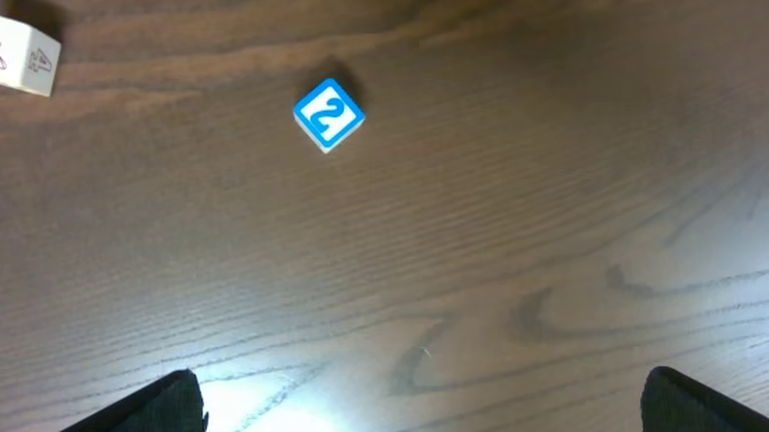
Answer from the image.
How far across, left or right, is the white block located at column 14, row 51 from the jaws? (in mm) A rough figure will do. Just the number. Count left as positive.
+199
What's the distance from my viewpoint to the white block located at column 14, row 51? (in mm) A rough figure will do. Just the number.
222
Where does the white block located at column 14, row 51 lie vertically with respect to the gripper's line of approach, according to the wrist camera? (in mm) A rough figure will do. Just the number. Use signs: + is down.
-63
